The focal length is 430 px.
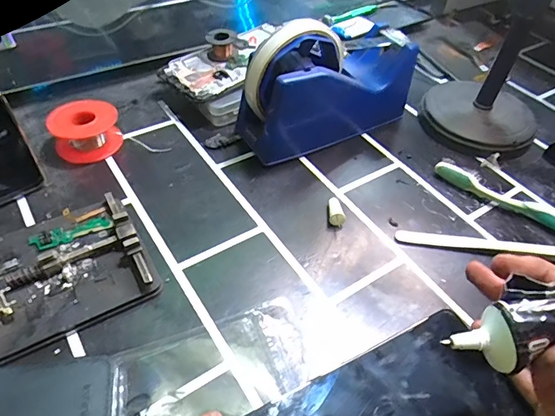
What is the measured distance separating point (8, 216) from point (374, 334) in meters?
0.267

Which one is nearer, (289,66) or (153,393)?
(153,393)

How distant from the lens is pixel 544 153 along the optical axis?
395mm

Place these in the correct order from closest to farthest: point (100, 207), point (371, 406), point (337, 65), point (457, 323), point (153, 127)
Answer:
point (371, 406), point (457, 323), point (100, 207), point (337, 65), point (153, 127)

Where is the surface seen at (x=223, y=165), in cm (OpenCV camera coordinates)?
(-4.6, -3.6, 35.6)

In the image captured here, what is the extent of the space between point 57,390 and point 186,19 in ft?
1.369

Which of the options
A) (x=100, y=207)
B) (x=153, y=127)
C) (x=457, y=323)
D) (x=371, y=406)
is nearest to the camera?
(x=371, y=406)

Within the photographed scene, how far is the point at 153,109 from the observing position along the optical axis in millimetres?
405

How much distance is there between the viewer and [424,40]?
0.510m

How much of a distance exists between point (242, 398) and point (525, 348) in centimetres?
14.3

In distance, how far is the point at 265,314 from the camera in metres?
0.259

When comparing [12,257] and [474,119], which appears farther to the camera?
[474,119]

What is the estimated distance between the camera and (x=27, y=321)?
0.247 meters

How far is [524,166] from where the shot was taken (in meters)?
0.380

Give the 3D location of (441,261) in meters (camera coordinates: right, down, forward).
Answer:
(0.116, 0.038, 0.301)

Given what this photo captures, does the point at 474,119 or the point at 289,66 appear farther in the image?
the point at 474,119

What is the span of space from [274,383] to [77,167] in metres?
0.235

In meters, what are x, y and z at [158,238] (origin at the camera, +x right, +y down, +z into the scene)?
(-0.084, 0.021, 0.302)

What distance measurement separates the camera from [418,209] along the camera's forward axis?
33.7 centimetres

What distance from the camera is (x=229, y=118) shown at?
1.303 feet

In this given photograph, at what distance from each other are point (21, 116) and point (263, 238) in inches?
10.29

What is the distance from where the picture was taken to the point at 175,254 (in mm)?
293

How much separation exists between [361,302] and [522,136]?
22.9cm
